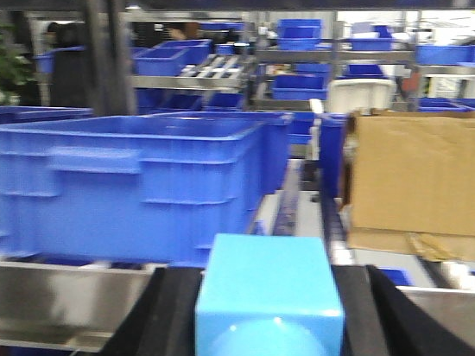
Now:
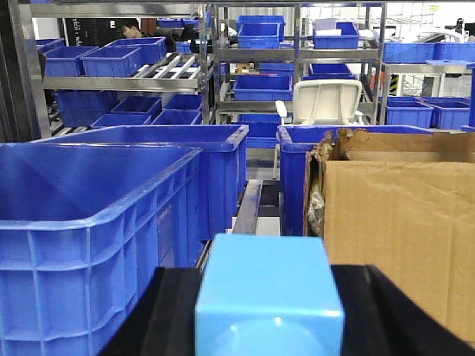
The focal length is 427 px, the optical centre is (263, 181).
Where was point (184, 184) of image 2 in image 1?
[250, 147]
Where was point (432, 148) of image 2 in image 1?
hidden
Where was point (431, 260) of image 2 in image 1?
[429, 192]
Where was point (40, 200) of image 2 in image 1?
hidden
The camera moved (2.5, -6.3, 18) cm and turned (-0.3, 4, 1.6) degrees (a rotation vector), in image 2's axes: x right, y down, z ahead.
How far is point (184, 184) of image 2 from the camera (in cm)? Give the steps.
In image 1: (250, 147)
Lens distortion: small
With the camera's turn undone = (250, 147) rotated by (0.3, -4, -1.6) degrees = (219, 145)
Disparity in y = 145 - 184 = -39 px
Pixels from centre = 145 - 181 = -36 px
Depth = (focal length · move down - pixels from centre · move ahead) / disparity = (427 · (-6.3) - (-36) · 18) / (-39) = (-2690.1 - (-648)) / (-39) = -2042.1 / (-39) = 52.4 cm
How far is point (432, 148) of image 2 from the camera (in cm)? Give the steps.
In image 1: hidden, so can't triangulate
Depth by eye ≈ 64.3 cm
